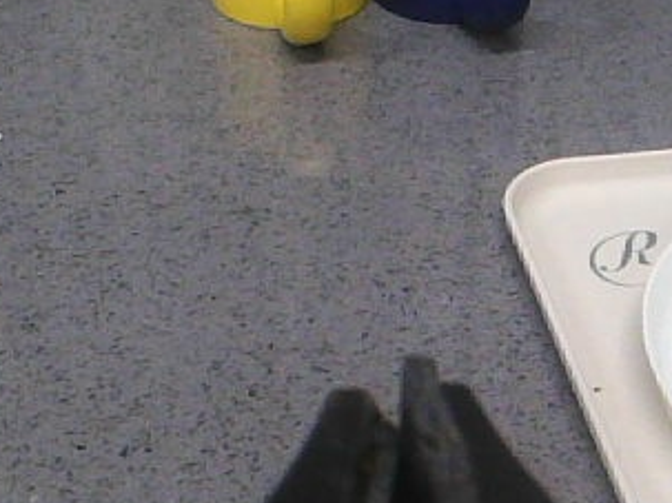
Depth to pixel (395, 453), please. Tell me briefly.
Maybe 112 mm.

Depth to pixel (526, 87), please. Tell me briefly.
Maybe 515 mm.

Depth to pixel (222, 337), please. Tell me briefly.
Maybe 381 mm.

Depth to pixel (431, 34), please. Tell me briefly.
Maybe 561 mm.

Depth to pixel (575, 98), please. Tell me briefly.
Maybe 506 mm.

Depth to pixel (633, 346), please. Tell me briefly.
Maybe 369 mm.

If you stretched a string from pixel (526, 87) straight to pixel (633, 346), how long would it be? Tell me briefly.
Close to 184 mm.

What is the direct line distance between pixel (395, 453) and pixel (431, 34)? Tell me briefly.
Close to 471 mm.

